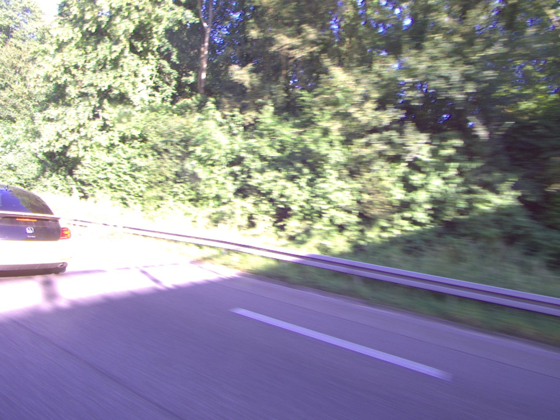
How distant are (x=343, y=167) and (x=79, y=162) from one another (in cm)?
1543

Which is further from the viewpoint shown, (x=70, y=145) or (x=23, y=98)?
(x=23, y=98)

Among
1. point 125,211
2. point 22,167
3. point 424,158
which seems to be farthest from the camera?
point 22,167

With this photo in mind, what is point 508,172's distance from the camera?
450 inches

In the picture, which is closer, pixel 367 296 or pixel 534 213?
pixel 367 296

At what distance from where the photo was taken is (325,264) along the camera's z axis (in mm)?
8458

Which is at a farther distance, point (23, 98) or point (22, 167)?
point (23, 98)

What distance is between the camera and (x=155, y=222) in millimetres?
14225

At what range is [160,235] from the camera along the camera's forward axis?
11.5m

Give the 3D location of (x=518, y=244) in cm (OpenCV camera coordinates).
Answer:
(637, 89, 937)

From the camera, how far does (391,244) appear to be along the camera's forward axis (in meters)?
10.8

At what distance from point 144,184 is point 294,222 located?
8.43m

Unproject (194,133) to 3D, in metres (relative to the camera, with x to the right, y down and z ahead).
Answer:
(-3.98, -3.39, 15.97)

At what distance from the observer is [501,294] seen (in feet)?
21.9

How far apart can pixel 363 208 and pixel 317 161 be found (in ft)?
7.81

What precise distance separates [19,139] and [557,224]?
93.8 feet

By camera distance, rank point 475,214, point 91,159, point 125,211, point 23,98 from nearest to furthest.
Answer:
point 475,214, point 125,211, point 91,159, point 23,98

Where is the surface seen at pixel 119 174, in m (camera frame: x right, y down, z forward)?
(-8.14, -1.71, 17.39)

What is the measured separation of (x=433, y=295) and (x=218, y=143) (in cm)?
1007

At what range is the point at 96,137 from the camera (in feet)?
64.7

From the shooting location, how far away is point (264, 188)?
518 inches

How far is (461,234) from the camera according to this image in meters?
10.0

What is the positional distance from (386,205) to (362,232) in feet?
3.96
